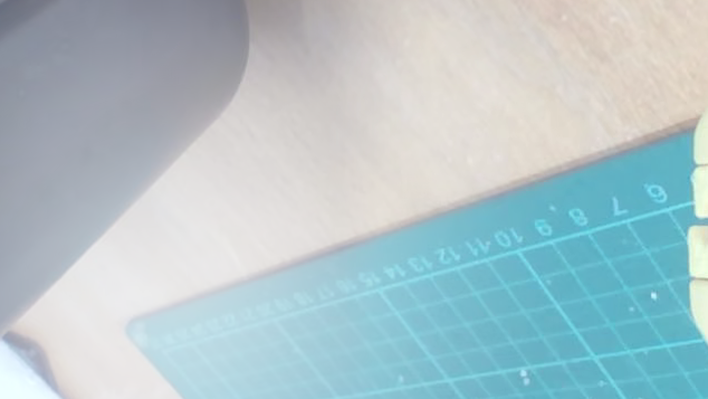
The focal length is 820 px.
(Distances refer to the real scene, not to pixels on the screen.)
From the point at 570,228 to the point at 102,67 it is 18.5 cm.
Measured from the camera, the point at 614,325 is 33.9 cm away.
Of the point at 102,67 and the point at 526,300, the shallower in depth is the point at 102,67.
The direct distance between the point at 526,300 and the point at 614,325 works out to 3.3 cm.
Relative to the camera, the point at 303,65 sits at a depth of 32.8 cm.
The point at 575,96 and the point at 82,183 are 16.7 cm apart.
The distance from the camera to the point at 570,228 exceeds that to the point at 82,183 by 10.4 cm.
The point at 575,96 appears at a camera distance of 29.2 cm.
